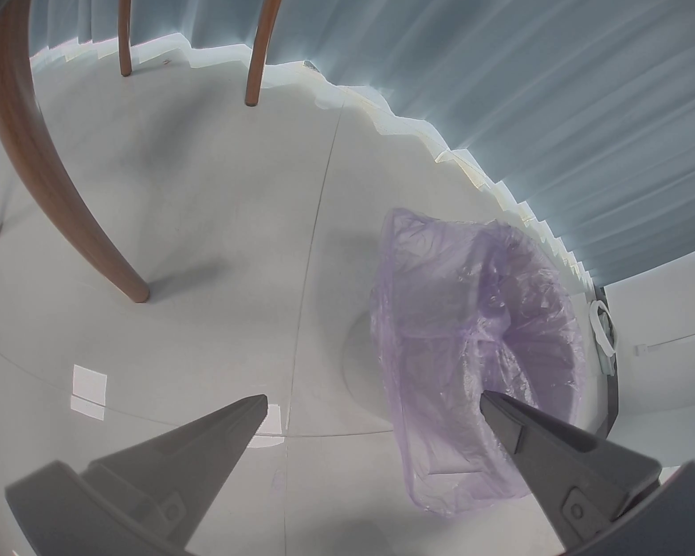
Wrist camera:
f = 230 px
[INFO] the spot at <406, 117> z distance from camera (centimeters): 57.2
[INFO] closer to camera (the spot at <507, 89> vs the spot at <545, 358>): spot at <545, 358>
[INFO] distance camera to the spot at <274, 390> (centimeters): 27.4
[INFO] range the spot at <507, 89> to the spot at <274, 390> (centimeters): 83.4
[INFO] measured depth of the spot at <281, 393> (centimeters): 27.7
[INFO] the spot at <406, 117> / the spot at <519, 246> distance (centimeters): 58.0
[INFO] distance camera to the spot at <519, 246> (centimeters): 18.9
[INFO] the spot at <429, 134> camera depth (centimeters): 65.0
